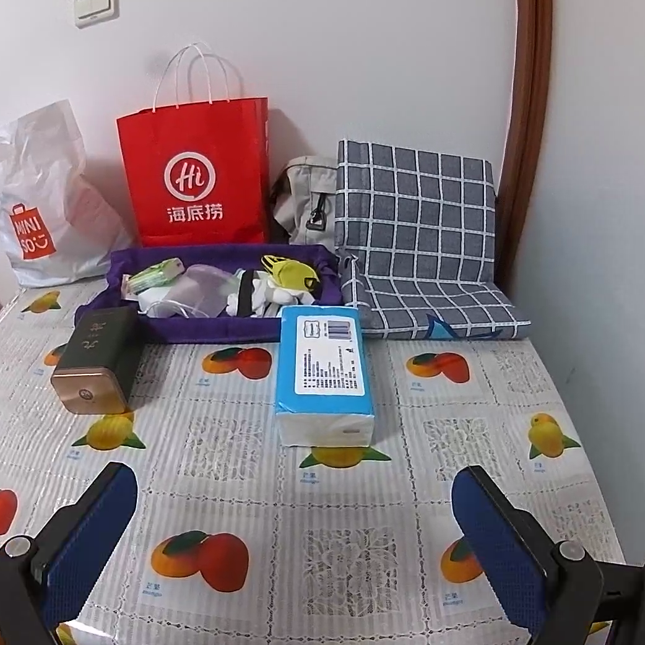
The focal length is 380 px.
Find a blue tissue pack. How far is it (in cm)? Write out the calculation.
Pixel: (325, 366)
Opposite edges: (275, 376), (369, 377)
Size in pixels = sqrt((369 - 275)^2 + (377 - 376)^2) = 94 px
Real size ≈ 8.9 cm
Depth = focal length * real size / size in pixels = 380 * 8.9 / 94 = 36.0 cm
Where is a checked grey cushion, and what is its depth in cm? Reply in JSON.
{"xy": [418, 260], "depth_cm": 56.0}
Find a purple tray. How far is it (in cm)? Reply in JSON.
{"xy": [187, 330], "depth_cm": 46.9}
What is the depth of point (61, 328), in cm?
51.2
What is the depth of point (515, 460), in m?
0.347
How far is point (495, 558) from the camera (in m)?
0.077
